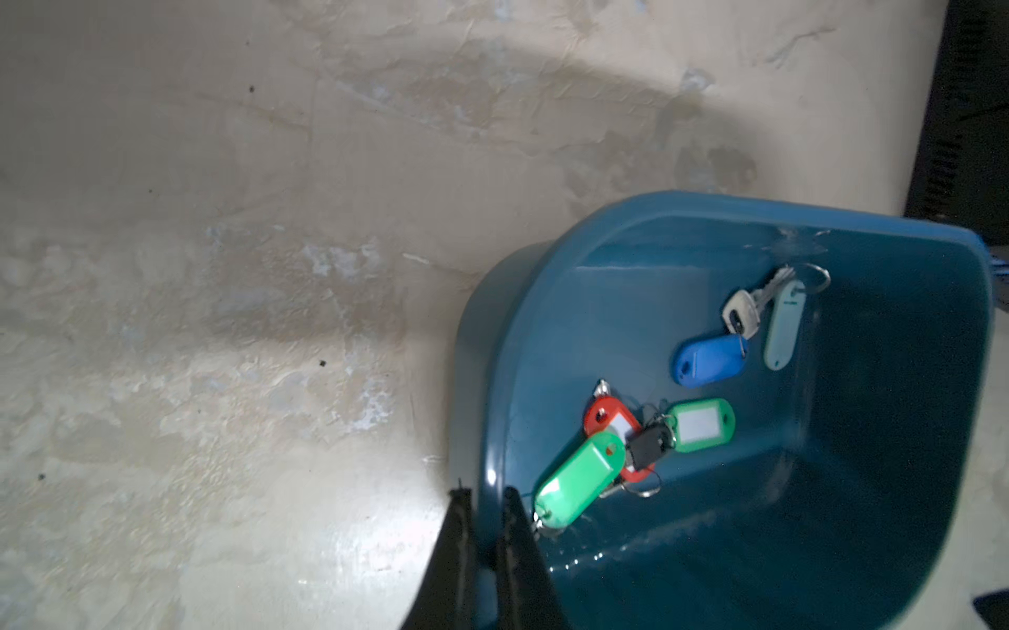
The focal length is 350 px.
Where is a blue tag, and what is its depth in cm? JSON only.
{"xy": [709, 359], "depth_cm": 19.2}
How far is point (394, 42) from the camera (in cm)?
14.2
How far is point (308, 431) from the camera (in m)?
0.140
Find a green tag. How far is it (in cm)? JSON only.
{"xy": [594, 466], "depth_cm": 16.9}
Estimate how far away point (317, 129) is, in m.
0.135
